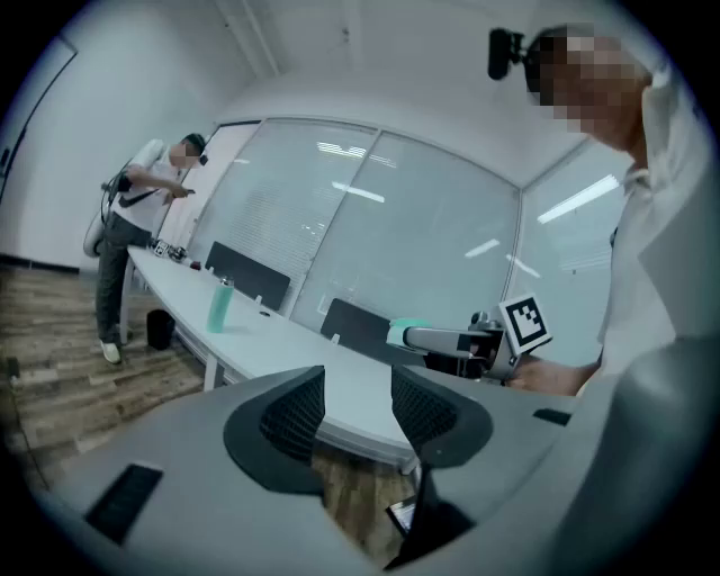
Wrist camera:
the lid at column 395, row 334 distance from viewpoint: 8.8 inches
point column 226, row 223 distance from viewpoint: 44.9 inches
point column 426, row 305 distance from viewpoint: 38.9 inches
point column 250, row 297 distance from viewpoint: 41.0 inches
